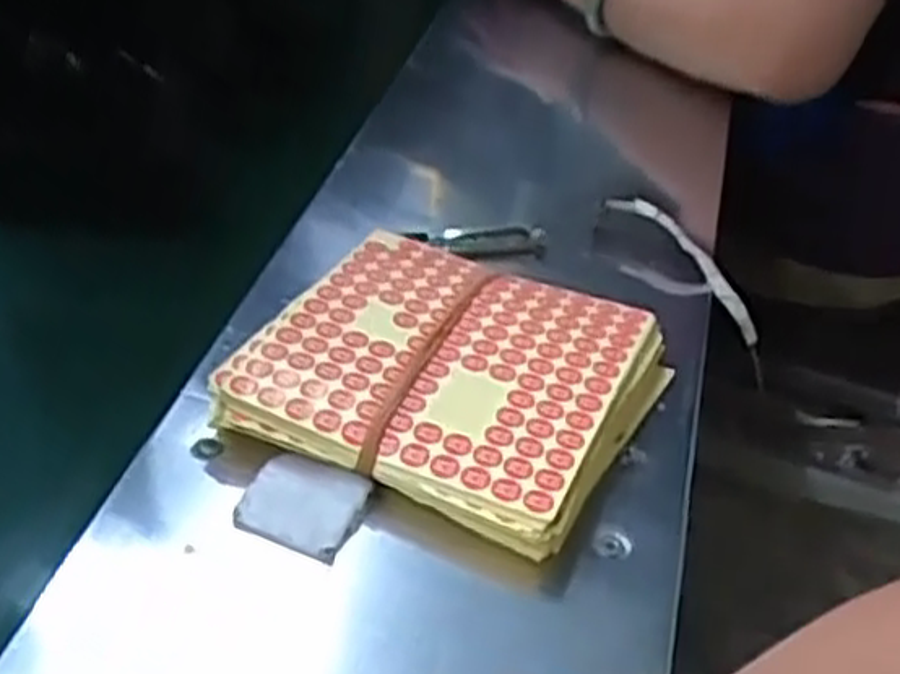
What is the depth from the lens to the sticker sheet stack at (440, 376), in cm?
52.8
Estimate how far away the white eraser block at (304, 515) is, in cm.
47.1
